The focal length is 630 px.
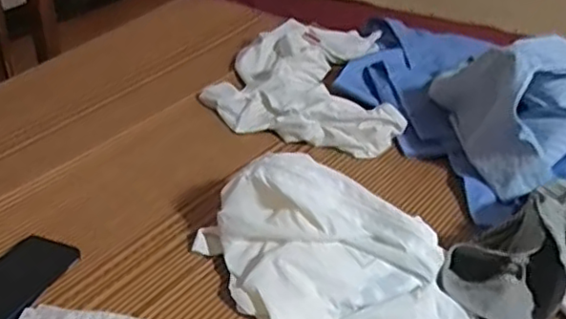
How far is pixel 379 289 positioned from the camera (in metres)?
0.678

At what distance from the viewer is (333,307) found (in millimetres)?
659

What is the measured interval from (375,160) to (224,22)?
1.856 ft

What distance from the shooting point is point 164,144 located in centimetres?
95.4

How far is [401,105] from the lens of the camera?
3.588ft

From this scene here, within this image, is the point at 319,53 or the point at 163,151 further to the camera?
the point at 319,53

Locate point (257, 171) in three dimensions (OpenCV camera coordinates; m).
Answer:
(-0.032, 0.014, 0.738)

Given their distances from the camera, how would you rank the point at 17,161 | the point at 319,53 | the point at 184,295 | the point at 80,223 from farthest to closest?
the point at 319,53, the point at 17,161, the point at 80,223, the point at 184,295

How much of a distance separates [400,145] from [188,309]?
1.529 ft

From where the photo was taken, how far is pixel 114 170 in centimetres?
87.3

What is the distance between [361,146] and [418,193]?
12.3cm

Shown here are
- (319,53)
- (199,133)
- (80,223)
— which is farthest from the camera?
(319,53)

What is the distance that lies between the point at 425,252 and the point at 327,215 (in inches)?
4.14

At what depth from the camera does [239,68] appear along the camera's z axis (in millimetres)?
1194

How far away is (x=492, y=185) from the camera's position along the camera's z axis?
0.906 metres

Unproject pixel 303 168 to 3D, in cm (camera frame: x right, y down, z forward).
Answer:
(2.0, 1.2, 73.5)

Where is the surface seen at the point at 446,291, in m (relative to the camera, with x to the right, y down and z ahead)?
(0.166, 0.140, 0.697)

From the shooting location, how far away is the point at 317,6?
1690 millimetres

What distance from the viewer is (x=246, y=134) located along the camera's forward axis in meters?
1.012

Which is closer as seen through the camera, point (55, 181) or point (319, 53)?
point (55, 181)

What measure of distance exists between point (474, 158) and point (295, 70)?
32.6 centimetres

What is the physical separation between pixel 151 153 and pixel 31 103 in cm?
26.2

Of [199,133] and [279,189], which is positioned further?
[199,133]
